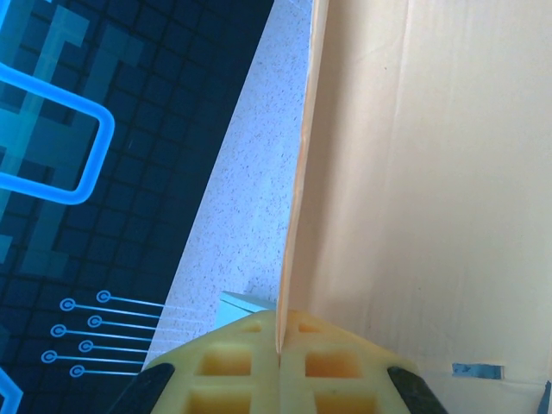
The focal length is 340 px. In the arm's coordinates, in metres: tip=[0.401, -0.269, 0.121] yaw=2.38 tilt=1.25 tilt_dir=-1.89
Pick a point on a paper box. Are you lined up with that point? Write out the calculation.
Paper box: pixel (431, 172)
Spot straight below the gripper: (476, 362)
Error right in the picture ≈ 0.028 m (measured in the arm's xy plane; from this camera angle, the point appears left of the landing spot)
Error up in the picture ≈ 0.064 m
Picture right, in the arm's axes = (cos(yaw), sin(yaw)) = (cos(2.38), sin(2.38)) = (-0.724, 0.690)
Picture up, in the arm's axes = (-sin(yaw), cos(yaw)) = (-0.690, -0.724)
Move = error right × picture right + error up × picture up = 0.028 × (-0.724, 0.690) + 0.064 × (-0.690, -0.724) = (-0.064, -0.027) m
Goal = tip + move = (0.401, -0.269) + (-0.064, -0.027) = (0.337, -0.296) m
Length of the move = √((-0.064)² + (-0.027)²) = 0.069 m
Lined up (within 0.02 m)? 0.069 ≥ 0.02, so no
